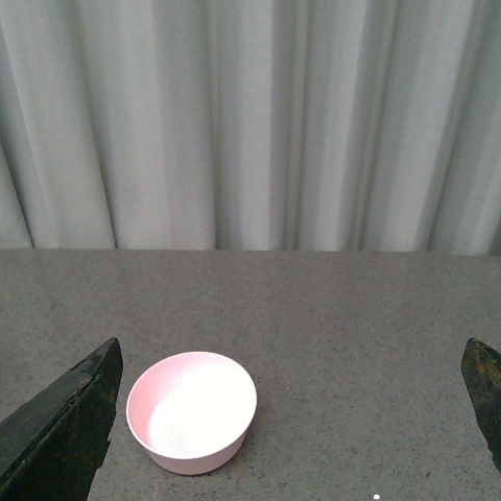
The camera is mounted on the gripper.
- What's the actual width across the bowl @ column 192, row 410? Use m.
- about 0.119 m
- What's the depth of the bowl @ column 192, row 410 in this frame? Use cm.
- about 43.8 cm
